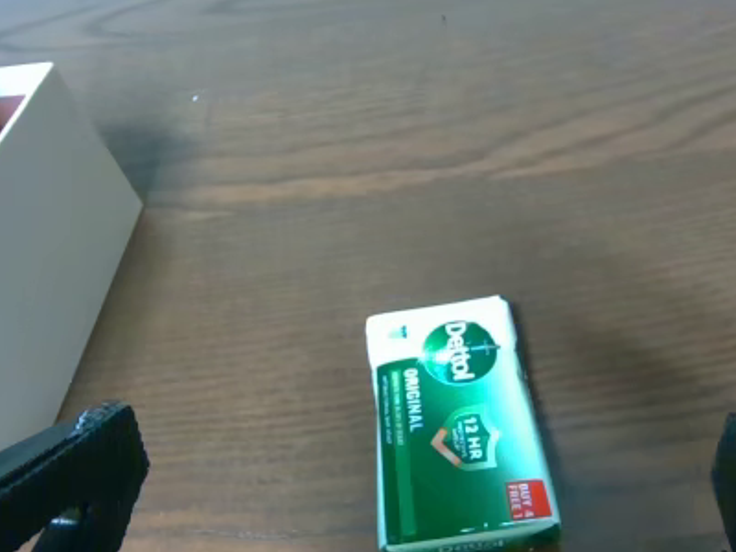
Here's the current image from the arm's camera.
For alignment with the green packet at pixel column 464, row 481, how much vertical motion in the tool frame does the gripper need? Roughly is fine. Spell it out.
three inches down
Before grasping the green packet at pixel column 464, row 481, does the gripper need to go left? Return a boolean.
false
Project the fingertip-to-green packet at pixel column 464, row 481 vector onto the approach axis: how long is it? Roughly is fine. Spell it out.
three inches
